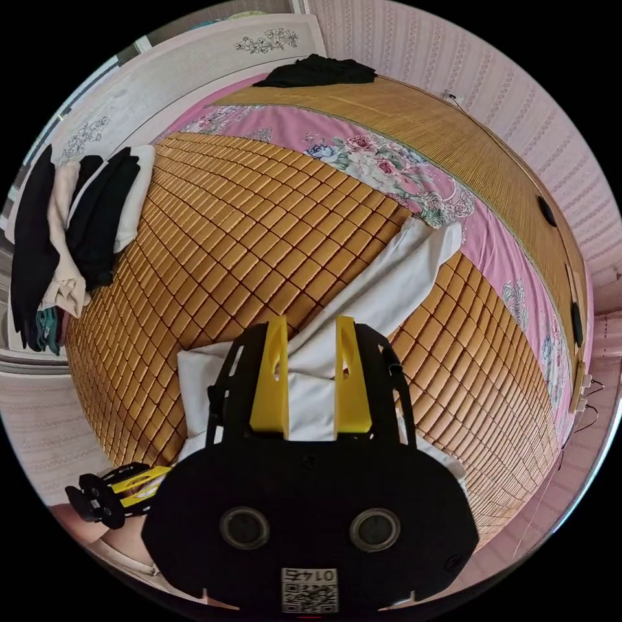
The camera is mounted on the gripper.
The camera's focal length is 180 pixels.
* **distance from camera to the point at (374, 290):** 0.21m
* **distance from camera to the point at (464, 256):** 0.22m
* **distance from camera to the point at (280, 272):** 0.23m
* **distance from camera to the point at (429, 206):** 0.24m
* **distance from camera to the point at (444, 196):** 0.24m
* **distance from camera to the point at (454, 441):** 0.18m
